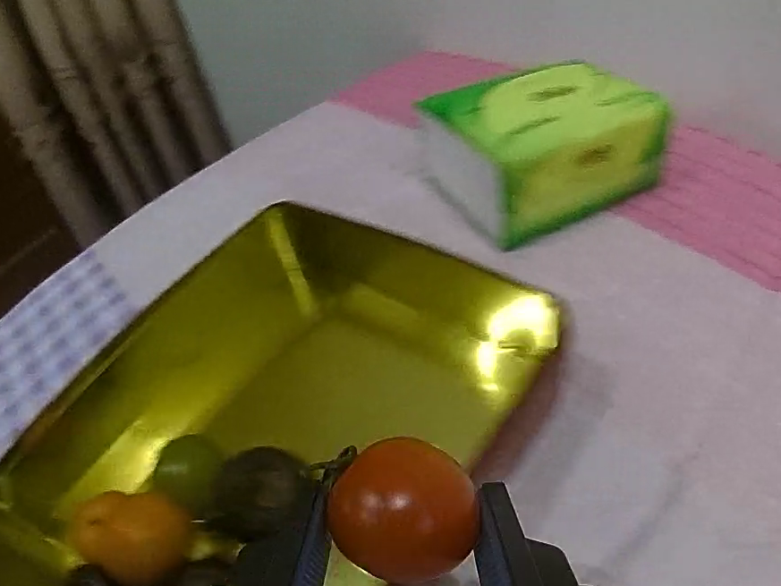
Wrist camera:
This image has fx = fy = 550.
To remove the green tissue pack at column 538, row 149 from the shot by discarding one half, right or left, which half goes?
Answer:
Right.
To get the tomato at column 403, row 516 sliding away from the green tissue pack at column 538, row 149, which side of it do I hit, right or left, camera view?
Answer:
Right.
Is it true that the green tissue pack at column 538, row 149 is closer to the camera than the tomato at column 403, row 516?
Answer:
No.
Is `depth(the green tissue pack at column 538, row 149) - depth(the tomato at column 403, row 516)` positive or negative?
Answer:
Positive.
